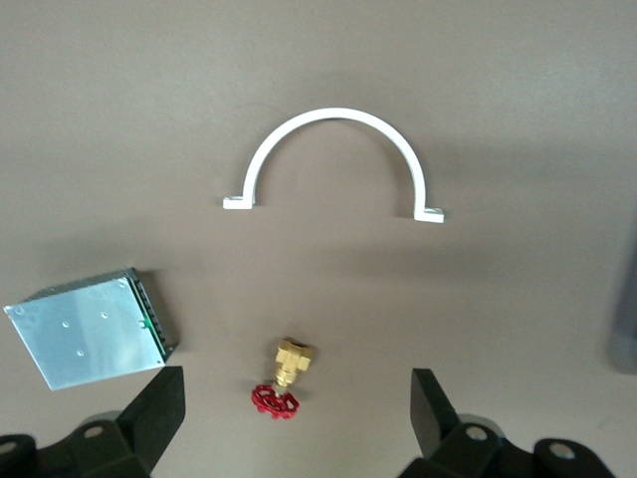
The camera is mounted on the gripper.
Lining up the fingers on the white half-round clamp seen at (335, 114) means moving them 22 millimetres right and 156 millimetres up.
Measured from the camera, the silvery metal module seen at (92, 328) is 372 millimetres away.
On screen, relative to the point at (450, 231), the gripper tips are lower.
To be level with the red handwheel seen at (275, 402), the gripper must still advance 224 millimetres.
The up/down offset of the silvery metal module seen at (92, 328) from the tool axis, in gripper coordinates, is 38 millimetres down.
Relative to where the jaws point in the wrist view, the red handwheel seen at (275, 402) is 123 millimetres down.
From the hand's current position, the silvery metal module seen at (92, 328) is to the left.
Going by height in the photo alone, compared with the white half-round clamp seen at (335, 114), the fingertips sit lower.
